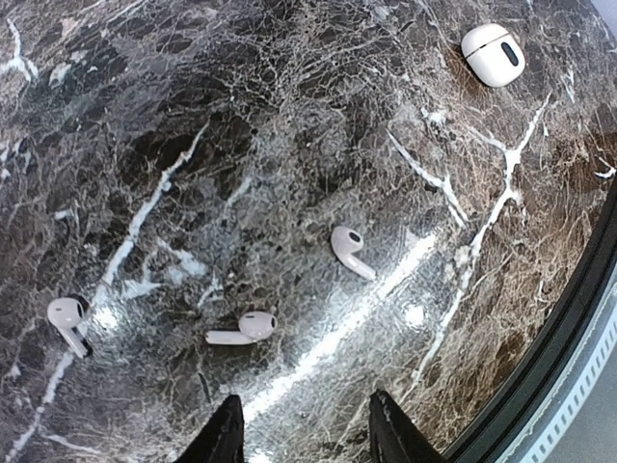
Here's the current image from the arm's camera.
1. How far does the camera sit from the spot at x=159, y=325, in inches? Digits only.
5.7
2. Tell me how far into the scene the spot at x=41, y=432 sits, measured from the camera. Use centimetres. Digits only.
12.4
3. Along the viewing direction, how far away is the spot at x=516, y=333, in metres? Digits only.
0.186
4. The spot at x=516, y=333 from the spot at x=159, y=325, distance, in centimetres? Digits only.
22.1
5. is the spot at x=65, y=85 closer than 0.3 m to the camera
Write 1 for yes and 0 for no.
1
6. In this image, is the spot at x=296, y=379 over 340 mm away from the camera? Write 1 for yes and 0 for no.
0
